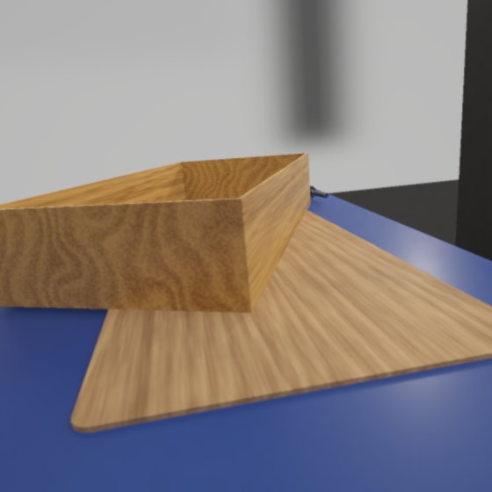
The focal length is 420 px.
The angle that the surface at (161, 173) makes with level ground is 90 degrees.
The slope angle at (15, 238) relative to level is 90 degrees.
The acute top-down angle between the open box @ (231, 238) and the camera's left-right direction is 76 degrees.
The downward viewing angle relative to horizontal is 15 degrees.
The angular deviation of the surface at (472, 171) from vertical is 0 degrees.
